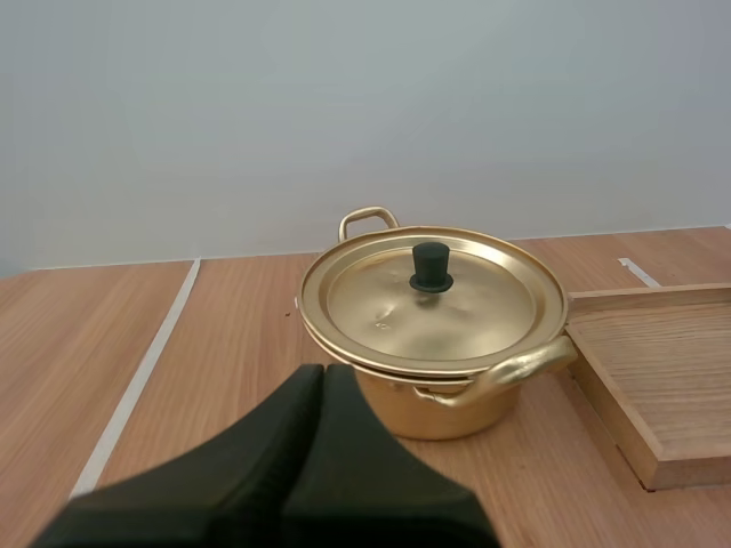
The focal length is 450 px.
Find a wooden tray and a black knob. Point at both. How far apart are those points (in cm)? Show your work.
Wooden tray: pixel (657, 378), depth ≈ 30.2 cm
Black knob: pixel (431, 268), depth ≈ 27.4 cm
Offset across the image ≈ 17.6 cm
Depth offset = 30.2 − 27.4 = 2.8 cm
Total distance = √(offset across the image² + depth offset²) = √(17.6² + 2.8²) = 17.8 cm
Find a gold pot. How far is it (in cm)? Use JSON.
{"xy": [440, 344], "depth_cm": 24.5}
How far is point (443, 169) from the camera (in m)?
0.462
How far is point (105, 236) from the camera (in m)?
0.469
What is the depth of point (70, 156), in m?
0.424
